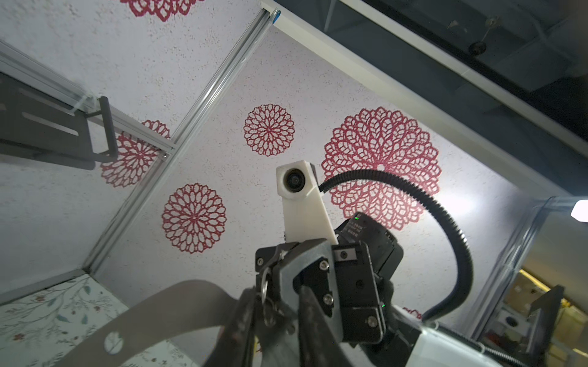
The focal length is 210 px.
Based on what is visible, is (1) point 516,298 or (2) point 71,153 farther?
(1) point 516,298

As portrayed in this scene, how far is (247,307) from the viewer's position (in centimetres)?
8.0

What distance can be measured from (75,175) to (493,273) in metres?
1.16

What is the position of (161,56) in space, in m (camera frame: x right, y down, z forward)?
(-0.263, -0.270, 0.474)

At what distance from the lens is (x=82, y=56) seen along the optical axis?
342mm

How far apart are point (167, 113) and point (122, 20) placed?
0.799 ft

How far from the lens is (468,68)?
1.40 meters

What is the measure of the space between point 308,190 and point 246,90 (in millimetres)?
608

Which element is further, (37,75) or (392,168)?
(392,168)

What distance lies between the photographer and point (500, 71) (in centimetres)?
169.5

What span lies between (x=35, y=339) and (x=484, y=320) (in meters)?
1.10

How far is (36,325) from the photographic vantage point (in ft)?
1.34

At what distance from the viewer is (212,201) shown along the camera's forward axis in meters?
0.67

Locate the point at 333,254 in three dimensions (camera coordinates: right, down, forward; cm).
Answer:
(5.2, 6.2, 18.5)

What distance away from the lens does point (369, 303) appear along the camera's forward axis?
158 mm

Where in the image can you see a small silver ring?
(265, 285)

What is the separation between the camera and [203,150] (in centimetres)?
69.0

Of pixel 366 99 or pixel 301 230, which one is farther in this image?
pixel 366 99
